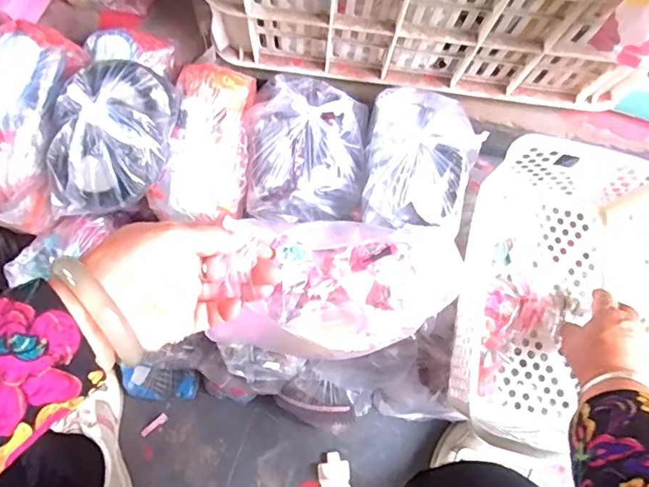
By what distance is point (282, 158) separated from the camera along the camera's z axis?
542 millimetres

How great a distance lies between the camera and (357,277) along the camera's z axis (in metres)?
0.50

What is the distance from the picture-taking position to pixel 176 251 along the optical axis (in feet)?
1.02

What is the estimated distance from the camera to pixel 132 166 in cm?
50.7

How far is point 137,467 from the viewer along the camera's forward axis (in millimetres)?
675

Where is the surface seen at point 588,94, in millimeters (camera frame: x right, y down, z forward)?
(301, -170, 588)

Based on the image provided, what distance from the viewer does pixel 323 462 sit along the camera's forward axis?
0.69 m

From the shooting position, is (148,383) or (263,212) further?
(148,383)

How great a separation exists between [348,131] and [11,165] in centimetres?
33.9

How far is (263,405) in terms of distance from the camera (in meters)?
0.69

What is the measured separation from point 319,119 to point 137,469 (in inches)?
20.21

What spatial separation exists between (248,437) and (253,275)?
42.6cm

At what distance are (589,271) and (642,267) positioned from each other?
102mm

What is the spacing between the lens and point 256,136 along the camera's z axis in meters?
0.56

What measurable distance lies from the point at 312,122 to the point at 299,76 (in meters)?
0.08

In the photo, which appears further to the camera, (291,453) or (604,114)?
(291,453)

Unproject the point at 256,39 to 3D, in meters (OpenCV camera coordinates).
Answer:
(-0.074, -0.223, 0.554)

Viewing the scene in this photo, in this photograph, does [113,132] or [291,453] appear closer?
[113,132]

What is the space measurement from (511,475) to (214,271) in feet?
0.75

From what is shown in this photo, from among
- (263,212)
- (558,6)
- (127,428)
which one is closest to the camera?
(558,6)

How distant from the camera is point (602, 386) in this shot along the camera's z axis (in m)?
0.41

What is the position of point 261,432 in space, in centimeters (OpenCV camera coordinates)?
(-8.6, 25.8, 69.3)

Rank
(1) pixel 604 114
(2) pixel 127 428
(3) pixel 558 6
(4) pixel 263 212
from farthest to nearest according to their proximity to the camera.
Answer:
1. (2) pixel 127 428
2. (1) pixel 604 114
3. (4) pixel 263 212
4. (3) pixel 558 6
